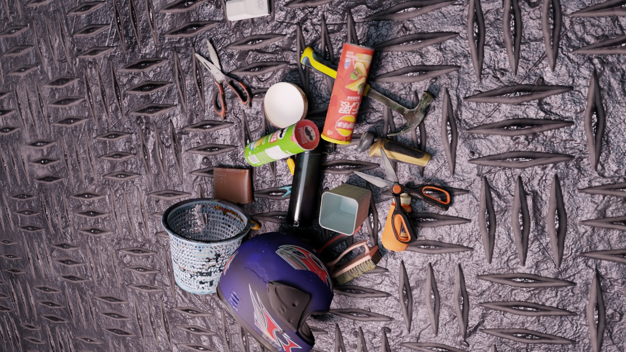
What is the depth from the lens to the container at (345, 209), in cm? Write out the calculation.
Edge pixels: (319, 209), (369, 209)
Actual size parallel to the image plane ≈ 11.7 cm
Size in pixels = 369 - 319 = 50 px
Focal length ≈ 450 px
Depth = focal length × actual size / size in pixels = 450 × 11.7 / 50 = 105.3 cm
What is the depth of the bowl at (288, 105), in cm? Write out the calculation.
Edge pixels: (282, 81), (282, 128)
Actual size parallel to the image plane ≈ 11.4 cm
Size in pixels = 128 - 81 = 47 px
Depth = focal length × actual size / size in pixels = 450 × 11.4 / 47 = 109.1 cm
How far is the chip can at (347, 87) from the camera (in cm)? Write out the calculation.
Edge pixels: (359, 45), (335, 143)
Actual size parallel to the image plane ≈ 22.2 cm
Size in pixels = √((359 - 335)² + (143 - 45)²) = 101 px
Depth = focal length × actual size / size in pixels = 450 × 22.2 / 101 = 98.9 cm
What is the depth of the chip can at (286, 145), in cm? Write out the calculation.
Edge pixels: (244, 155), (318, 131)
Actual size parallel to the image plane ≈ 19.0 cm
Size in pixels = √((318 - 244)² + (155 - 131)²) = 78 px
Depth = focal length × actual size / size in pixels = 450 × 19.0 / 78 = 109.6 cm
